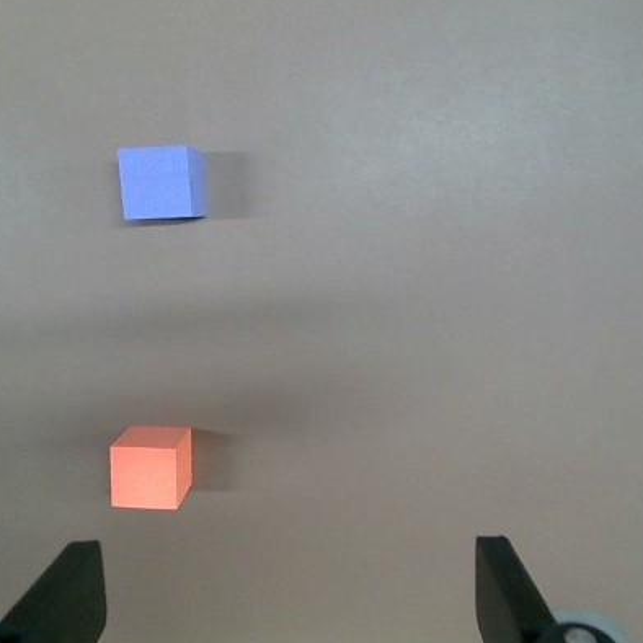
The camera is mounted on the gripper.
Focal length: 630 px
[request] How far above or below the gripper's pointing line is the purple block seen at (162, 185) in the wrist camera image, in cm?
[reply] up by 12.9 centimetres
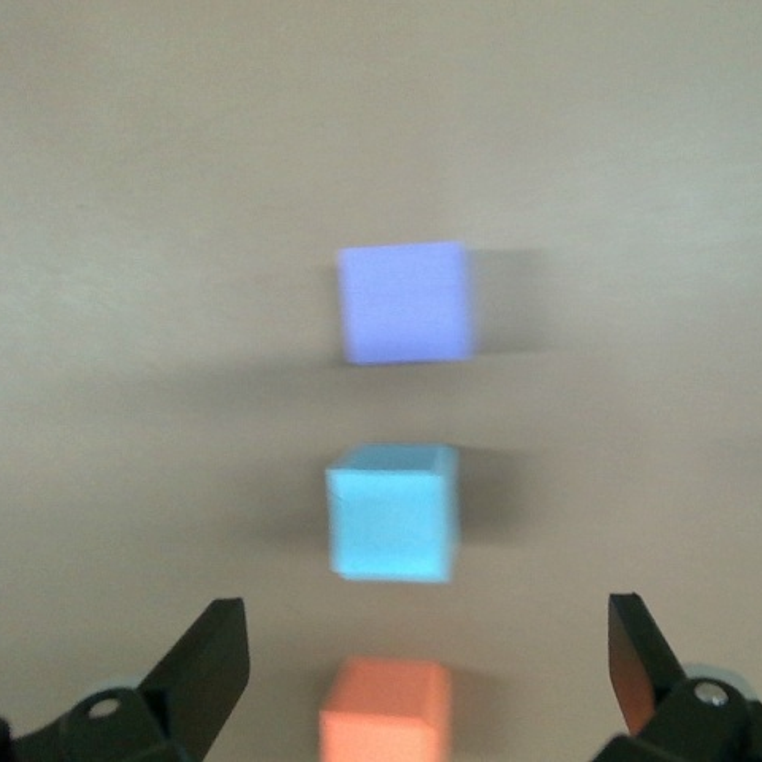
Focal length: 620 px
[request] How far above or below the gripper's pointing line is the purple block seen at (407, 304) in the wrist camera image, in cm?
[reply] up by 8.2 centimetres
